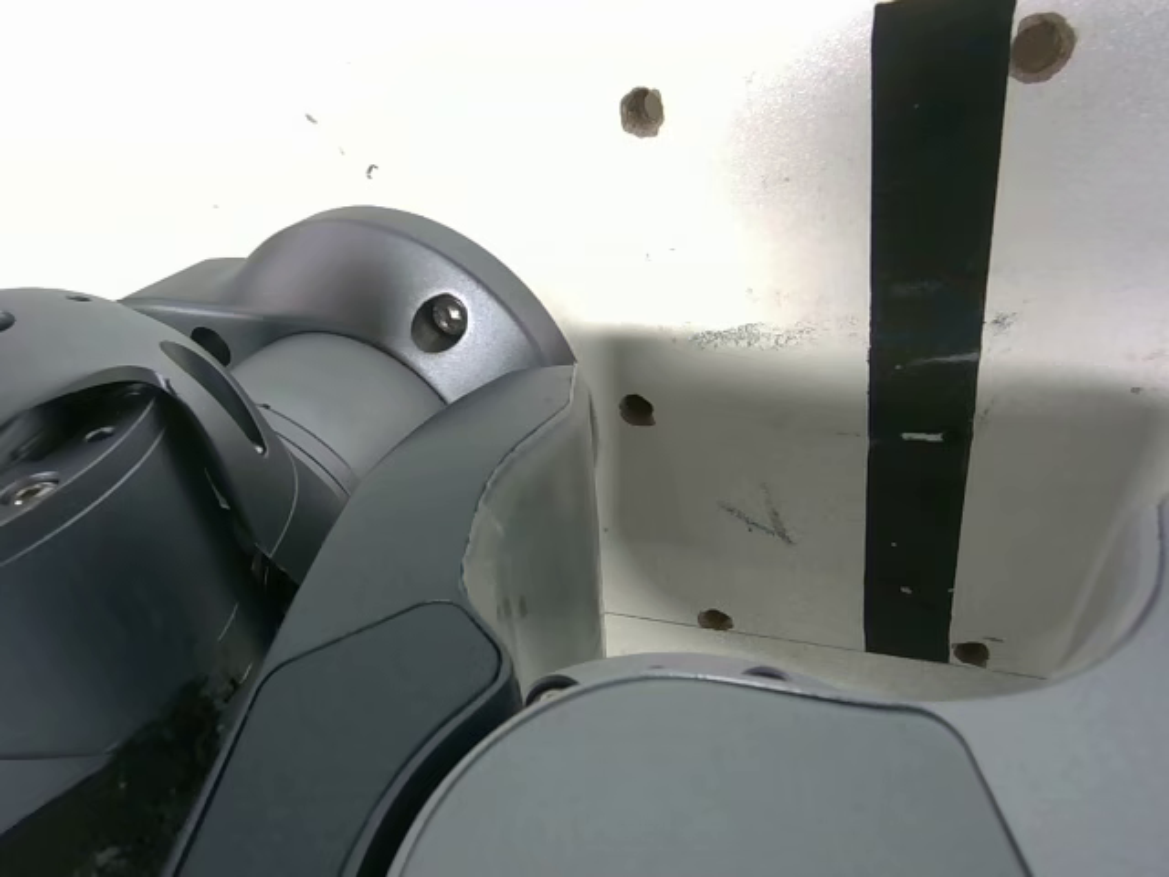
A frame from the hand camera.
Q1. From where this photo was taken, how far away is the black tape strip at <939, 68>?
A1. 113 millimetres

